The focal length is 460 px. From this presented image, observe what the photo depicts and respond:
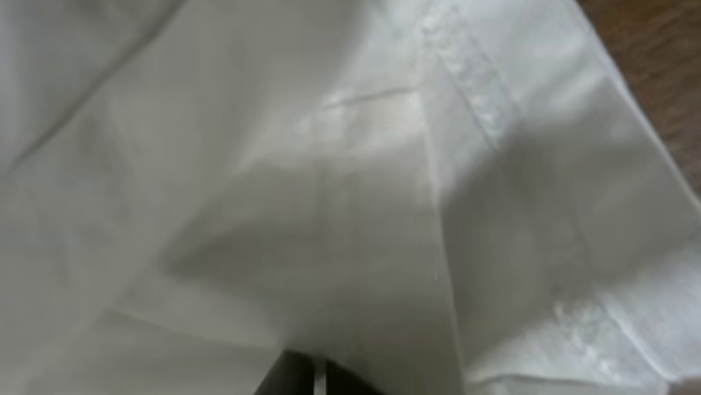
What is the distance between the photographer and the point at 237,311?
0.10 meters

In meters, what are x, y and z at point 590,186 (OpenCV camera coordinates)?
(0.041, -0.002, 0.082)

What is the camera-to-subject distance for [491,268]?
0.288 ft

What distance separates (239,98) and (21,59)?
52 millimetres

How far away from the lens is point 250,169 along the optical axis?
3.75 inches

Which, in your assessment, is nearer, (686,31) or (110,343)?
(686,31)

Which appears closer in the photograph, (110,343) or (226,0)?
(226,0)

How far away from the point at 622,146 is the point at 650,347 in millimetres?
36

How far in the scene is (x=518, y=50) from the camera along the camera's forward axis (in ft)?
0.26

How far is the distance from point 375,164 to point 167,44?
0.161 ft

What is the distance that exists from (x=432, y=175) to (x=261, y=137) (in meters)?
0.04

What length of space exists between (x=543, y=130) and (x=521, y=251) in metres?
0.02

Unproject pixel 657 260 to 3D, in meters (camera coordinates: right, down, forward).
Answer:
(0.052, 0.011, 0.081)

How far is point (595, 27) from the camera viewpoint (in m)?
0.08

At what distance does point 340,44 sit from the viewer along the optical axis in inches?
3.35

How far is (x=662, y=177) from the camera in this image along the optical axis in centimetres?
7.9

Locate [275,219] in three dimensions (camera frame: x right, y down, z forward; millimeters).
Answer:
(-16, 5, 96)

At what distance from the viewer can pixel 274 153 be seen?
0.309 feet

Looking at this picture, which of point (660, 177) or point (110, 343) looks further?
point (110, 343)

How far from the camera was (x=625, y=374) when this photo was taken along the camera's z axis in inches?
3.37
